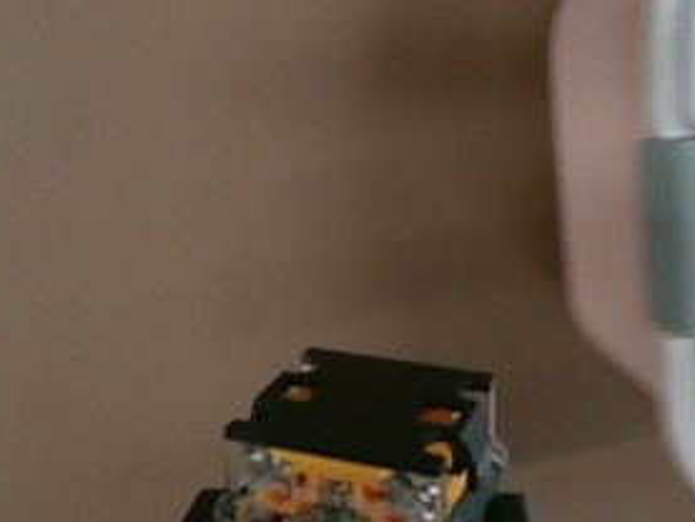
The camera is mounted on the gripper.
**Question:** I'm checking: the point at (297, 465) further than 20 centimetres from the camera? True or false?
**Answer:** False

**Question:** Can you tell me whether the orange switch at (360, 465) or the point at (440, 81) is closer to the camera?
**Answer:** orange switch at (360, 465)

